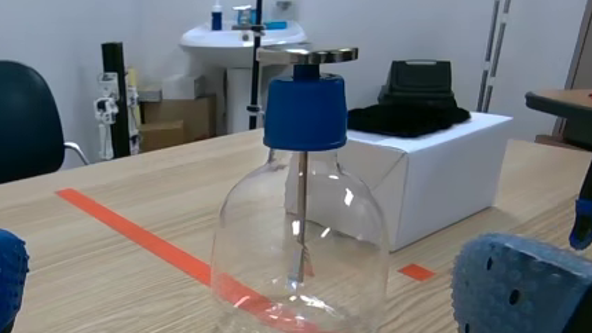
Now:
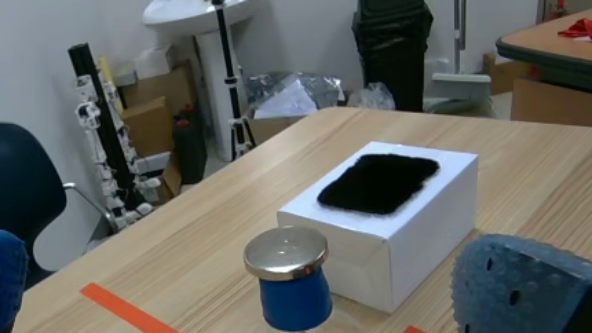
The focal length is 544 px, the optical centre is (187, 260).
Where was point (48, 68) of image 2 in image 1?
[77, 56]
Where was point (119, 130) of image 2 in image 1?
[132, 136]
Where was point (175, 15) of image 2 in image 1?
[213, 43]
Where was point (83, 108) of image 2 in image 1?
[102, 101]
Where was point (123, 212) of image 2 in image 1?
hidden
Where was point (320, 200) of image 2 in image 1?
hidden
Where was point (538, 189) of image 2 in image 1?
[563, 189]
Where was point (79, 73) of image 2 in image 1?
[106, 69]
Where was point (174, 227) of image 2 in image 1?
[170, 164]
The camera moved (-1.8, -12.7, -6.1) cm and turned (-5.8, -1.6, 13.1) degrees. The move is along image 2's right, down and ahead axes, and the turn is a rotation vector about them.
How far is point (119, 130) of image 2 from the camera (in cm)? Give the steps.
In image 1: (132, 136)
Lens distortion: small
Corrected for the turn = (132, 136) rotated by (5.8, 1.6, -13.1) degrees = (112, 92)
Disparity in y = 92 - 130 = -38 px
Pixels from centre = 92 - 260 = -168 px
Depth = (focal length * move down - pixels from centre * move ahead) / disparity = (544 * (-12.7) - (-168) * (-6.1)) / (-38) = (-6908.8 - 1024.8) / (-38) = -7933.6 / (-38) = 208.8 cm
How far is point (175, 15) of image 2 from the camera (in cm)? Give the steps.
In image 1: (213, 43)
Lens distortion: small
Corrected for the turn = (213, 43) rotated by (5.8, 1.6, -13.1) degrees = (171, -25)
Disparity in y = -25 - 15 = -40 px
Pixels from centre = -25 - 260 = -285 px
Depth = (focal length * move down - pixels from centre * move ahead) / disparity = (544 * (-12.7) - (-285) * (-6.1)) / (-40) = (-6908.8 - 1738.5) / (-40) = -8647.3 / (-40) = 216.2 cm
